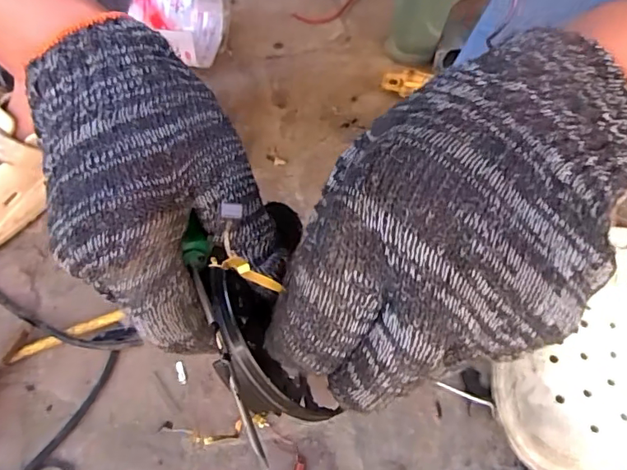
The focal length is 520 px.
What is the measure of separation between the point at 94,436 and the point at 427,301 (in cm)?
33.9

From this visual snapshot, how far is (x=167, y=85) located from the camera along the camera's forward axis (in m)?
0.18

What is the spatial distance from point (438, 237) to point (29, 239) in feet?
1.50

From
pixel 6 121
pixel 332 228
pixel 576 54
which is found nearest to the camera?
pixel 332 228

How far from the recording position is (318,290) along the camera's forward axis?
0.14m

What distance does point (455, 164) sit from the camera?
0.451 feet

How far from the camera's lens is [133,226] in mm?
162

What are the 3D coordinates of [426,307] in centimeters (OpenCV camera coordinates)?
(2.8, 1.8, 13.3)

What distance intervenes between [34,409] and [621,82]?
42.5cm

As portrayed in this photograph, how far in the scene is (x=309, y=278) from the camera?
142 millimetres

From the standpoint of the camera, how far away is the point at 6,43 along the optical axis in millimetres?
195

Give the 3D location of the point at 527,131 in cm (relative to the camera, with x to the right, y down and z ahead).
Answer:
(6.0, -2.9, 15.0)

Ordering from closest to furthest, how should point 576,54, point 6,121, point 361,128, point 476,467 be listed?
point 576,54 < point 476,467 < point 6,121 < point 361,128

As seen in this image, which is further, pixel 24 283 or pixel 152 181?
pixel 24 283

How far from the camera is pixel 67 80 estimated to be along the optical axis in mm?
177

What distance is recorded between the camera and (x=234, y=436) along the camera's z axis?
37.7cm

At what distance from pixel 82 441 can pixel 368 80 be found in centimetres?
45.4

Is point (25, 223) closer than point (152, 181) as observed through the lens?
No

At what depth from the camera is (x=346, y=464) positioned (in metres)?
0.37

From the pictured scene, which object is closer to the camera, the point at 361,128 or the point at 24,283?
the point at 24,283

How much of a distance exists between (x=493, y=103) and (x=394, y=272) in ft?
0.20

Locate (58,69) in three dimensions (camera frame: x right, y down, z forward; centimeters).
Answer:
(-9.2, -6.0, 17.7)

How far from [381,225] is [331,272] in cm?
1.8
